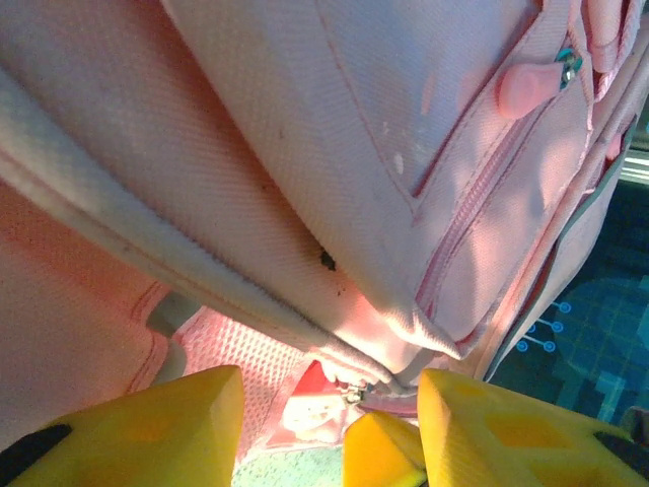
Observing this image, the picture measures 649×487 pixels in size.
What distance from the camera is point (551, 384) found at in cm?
67.6

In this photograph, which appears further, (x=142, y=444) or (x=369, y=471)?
(x=369, y=471)

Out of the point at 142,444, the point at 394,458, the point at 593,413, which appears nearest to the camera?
the point at 142,444

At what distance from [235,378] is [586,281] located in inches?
30.40

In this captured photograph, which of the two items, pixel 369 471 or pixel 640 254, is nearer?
pixel 369 471

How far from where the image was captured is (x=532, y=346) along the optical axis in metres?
0.702

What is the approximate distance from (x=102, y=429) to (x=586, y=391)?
0.785 metres

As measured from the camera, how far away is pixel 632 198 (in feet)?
2.248

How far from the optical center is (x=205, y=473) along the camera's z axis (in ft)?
0.224

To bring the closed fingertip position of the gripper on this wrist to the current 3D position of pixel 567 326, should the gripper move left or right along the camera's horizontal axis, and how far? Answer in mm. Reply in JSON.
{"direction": "right", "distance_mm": 425}

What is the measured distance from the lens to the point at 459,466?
65mm

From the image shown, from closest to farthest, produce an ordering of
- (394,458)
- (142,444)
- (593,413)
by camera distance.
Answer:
(142,444), (394,458), (593,413)

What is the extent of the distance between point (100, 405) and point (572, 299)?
0.789 metres

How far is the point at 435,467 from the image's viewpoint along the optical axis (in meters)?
0.079

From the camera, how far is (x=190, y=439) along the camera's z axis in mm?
61

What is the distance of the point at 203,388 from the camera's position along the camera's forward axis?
7.7 cm

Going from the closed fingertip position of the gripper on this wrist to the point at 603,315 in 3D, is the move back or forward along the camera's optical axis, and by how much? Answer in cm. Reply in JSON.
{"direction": "forward", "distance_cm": 57.2}

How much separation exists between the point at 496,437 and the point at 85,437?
67 millimetres

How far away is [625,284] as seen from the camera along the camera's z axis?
66.2cm

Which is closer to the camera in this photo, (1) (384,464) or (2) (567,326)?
(1) (384,464)

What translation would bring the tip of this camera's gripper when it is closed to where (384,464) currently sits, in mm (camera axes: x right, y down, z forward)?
(19, 39, 37)

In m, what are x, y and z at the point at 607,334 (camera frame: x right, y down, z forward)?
(0.477, 0.154, 0.657)

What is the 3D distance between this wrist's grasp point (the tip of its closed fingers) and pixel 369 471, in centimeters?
6.0

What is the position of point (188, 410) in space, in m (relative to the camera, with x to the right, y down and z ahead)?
(-0.024, 0.029, 0.069)

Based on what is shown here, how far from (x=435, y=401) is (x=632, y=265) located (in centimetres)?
77.0

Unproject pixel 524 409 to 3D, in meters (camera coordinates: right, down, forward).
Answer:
(0.036, 0.030, 0.070)
